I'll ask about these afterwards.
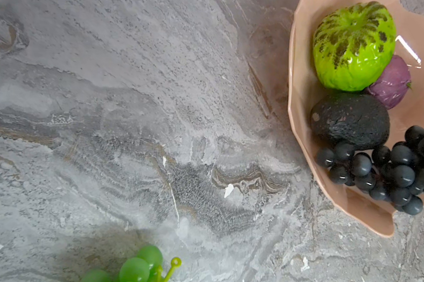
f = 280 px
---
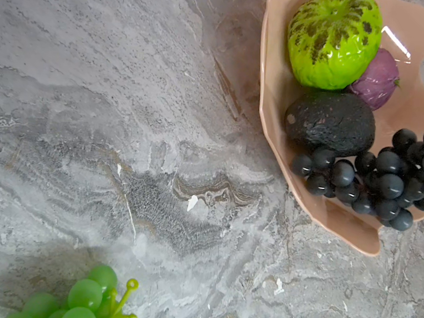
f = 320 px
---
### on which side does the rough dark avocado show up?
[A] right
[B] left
[A]

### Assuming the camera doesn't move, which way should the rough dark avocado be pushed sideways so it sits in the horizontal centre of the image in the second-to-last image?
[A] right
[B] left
[B]

